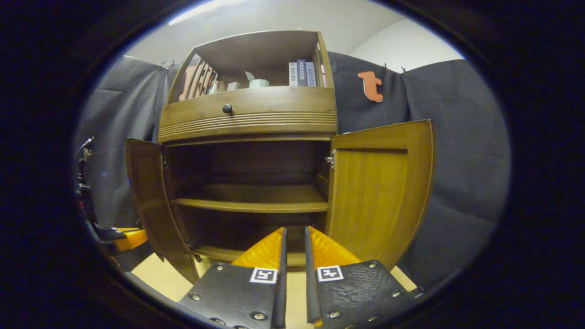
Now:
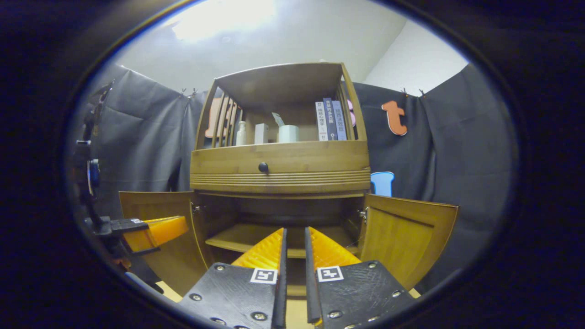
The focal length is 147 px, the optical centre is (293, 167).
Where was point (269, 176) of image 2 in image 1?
[233, 117]
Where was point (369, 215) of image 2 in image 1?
[336, 159]
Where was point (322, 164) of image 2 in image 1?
[286, 105]
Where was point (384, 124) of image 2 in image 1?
[359, 90]
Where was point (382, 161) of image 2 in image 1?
[355, 123]
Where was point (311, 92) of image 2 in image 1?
[285, 56]
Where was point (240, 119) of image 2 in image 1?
[214, 80]
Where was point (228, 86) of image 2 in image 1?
[205, 52]
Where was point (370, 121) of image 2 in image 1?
[344, 86]
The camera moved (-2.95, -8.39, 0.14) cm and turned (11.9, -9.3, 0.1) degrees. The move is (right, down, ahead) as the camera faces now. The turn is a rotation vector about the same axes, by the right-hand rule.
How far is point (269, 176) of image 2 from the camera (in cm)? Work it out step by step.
Match in image 1: (233, 117)
Lens distortion: too large to triangulate
Estimated depth ≈ 33.6 cm
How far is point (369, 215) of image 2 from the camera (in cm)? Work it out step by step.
Match in image 1: (336, 159)
Lens distortion: too large to triangulate
Estimated depth ≈ 29.3 cm
